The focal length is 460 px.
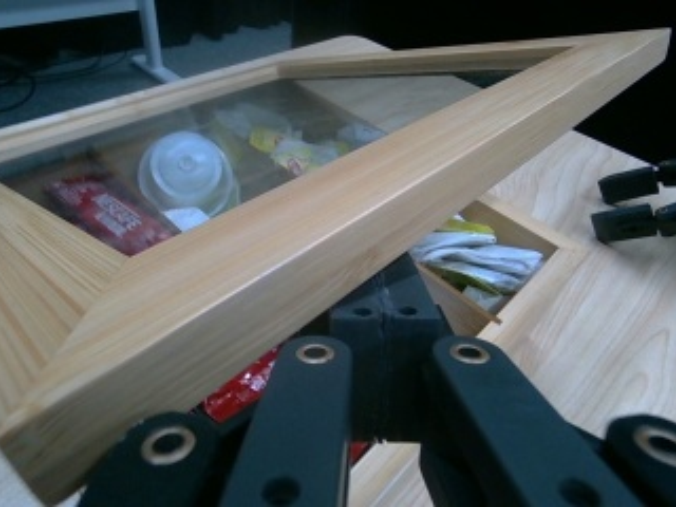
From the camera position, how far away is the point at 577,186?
0.419m

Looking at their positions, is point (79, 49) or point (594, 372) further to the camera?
point (79, 49)

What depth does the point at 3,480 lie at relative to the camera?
0.605 feet

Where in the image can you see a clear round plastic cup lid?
(186, 176)

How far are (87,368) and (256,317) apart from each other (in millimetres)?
25

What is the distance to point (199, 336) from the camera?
0.220ft

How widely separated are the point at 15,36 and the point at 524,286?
232.7 cm

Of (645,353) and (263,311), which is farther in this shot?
(645,353)

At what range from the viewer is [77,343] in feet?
0.209

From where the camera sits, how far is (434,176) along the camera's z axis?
3.82 inches

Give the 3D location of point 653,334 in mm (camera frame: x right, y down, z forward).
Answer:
(203, 53, 302)

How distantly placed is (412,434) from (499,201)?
0.195 meters

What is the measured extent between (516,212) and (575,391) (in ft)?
0.353

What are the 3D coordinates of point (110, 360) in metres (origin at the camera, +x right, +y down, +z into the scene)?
(-0.030, 0.014, 0.060)

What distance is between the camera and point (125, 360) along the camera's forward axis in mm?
60

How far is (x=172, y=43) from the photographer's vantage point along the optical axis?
7.026 ft

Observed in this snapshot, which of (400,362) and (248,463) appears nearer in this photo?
(248,463)

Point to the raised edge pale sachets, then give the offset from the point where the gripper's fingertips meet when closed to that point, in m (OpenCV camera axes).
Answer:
[478,258], offset (0.060, -0.005, 0.102)

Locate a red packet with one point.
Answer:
(98,210)

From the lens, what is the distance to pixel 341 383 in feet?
0.212
